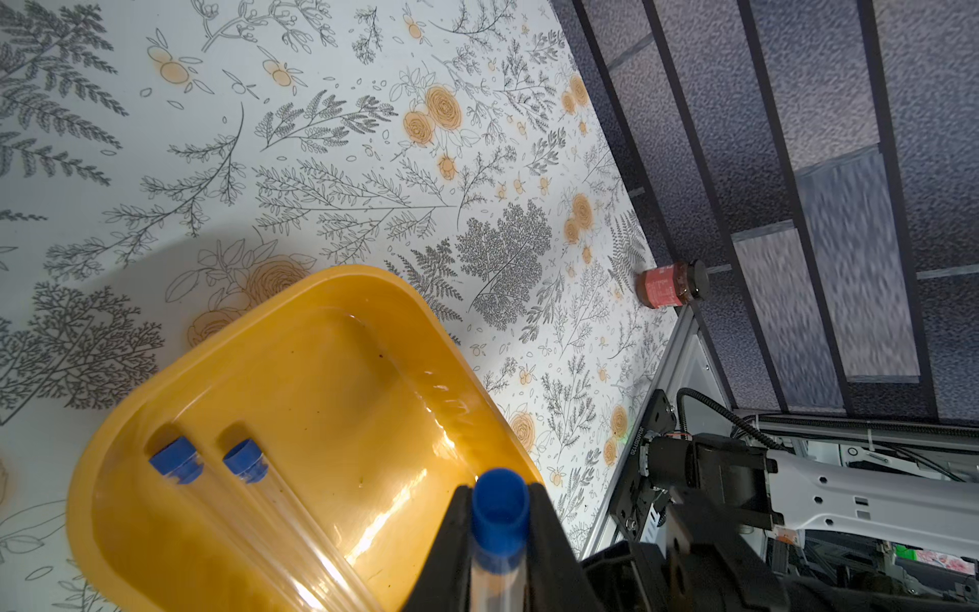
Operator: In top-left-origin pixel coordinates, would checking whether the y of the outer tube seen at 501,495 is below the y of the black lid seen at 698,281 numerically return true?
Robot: No.
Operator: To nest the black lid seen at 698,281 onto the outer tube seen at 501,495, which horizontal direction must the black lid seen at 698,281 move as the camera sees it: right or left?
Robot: Left.
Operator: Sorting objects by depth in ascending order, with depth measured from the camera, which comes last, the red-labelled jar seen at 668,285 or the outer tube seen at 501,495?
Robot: The red-labelled jar.
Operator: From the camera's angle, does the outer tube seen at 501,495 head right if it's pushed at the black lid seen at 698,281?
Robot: Yes.
